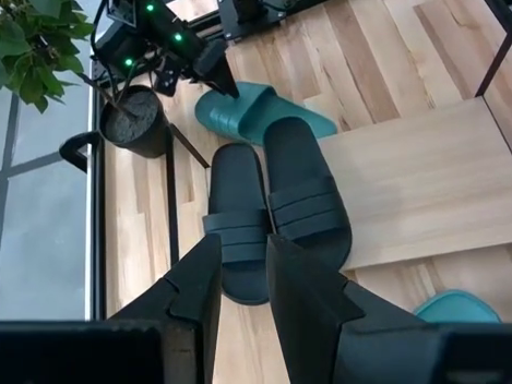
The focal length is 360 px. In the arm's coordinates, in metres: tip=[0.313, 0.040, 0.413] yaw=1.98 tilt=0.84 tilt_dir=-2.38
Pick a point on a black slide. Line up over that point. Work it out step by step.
Black slide: pixel (238, 220)
Where the gripper would land: (342, 327)
Offset right in the image ≈ -0.108 m
Offset up in the image ≈ 0.131 m
Image right, in the arm's axes = (cos(yaw), sin(yaw)) = (cos(1.98), sin(1.98)) = (-0.398, 0.917)
Image up, in the arm's axes = (-sin(yaw), cos(yaw)) = (-0.917, -0.398)
Move = offset right × image right + offset up × image up = -0.108 × (-0.398, 0.917) + 0.131 × (-0.917, -0.398) = (-0.077, -0.151) m
New position = tip + move = (0.313, 0.040) + (-0.077, -0.151) = (0.236, -0.111) m
Length of the move = √((-0.077)² + (-0.151)²) = 0.169 m
Lined up before the move (within 0.02 m)? 0.169 ≥ 0.02, so no
